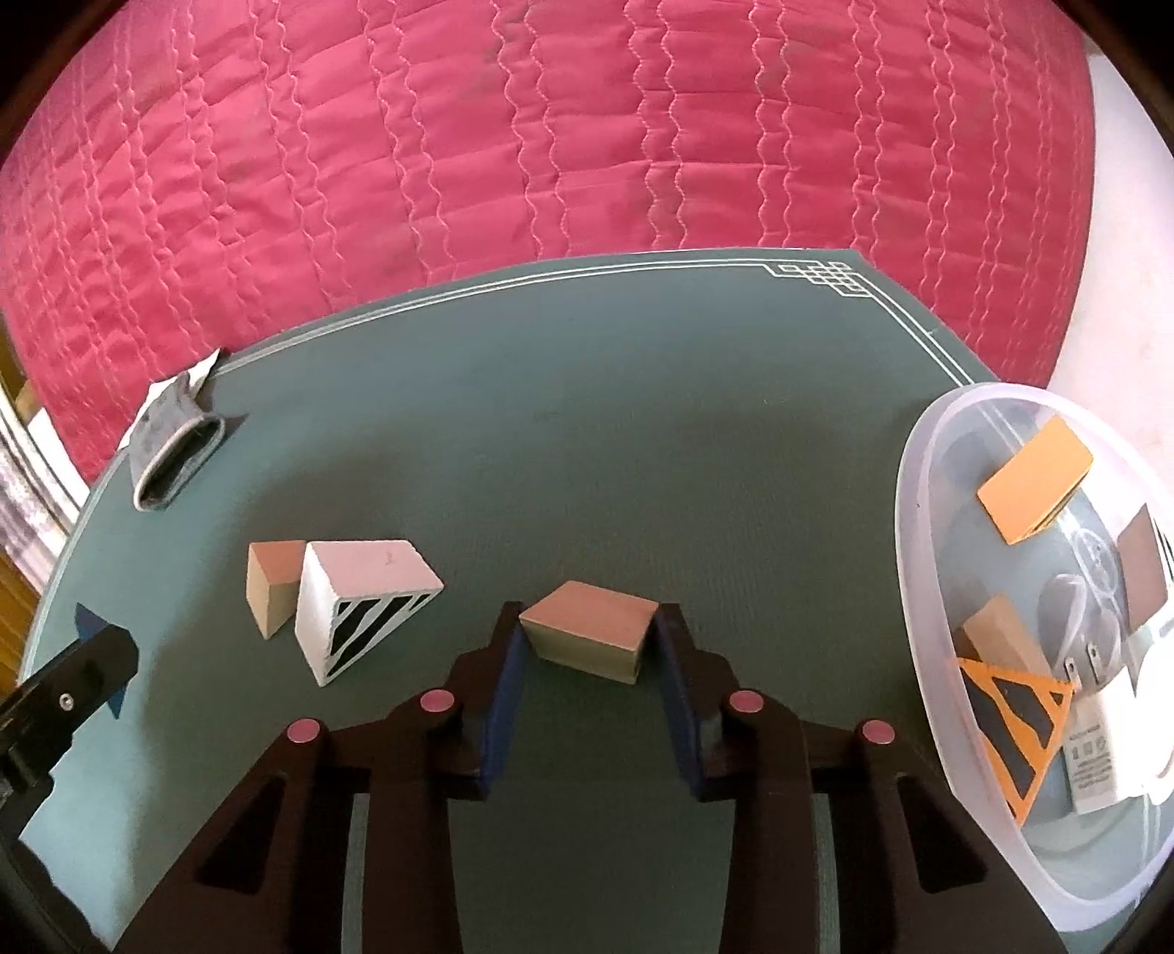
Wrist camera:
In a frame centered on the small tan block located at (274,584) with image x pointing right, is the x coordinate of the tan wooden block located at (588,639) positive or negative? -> positive
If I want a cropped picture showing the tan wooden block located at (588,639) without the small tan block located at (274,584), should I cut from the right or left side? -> left
